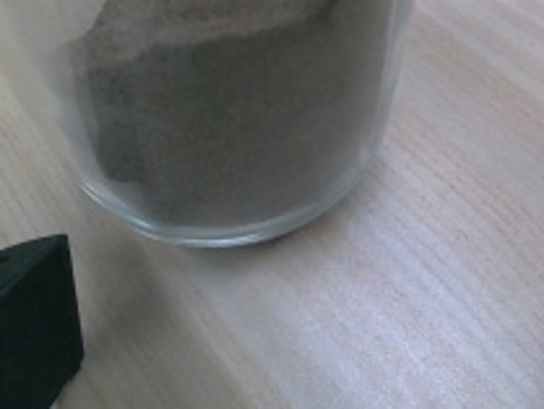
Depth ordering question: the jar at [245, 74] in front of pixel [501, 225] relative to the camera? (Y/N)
Y
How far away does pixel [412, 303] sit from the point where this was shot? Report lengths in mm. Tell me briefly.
From the lens, pixel [412, 303] is about 77mm away.
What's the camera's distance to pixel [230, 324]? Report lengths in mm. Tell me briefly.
The range from the camera to pixel [230, 324] is 77mm.
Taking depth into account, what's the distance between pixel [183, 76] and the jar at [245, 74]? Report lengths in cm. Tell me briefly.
The 3D distance between pixel [183, 76] and the jar at [245, 74] comes to 0.6cm.
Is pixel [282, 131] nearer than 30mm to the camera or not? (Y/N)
N
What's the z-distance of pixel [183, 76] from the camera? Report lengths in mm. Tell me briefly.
The distance from the camera to pixel [183, 76] is 55mm.
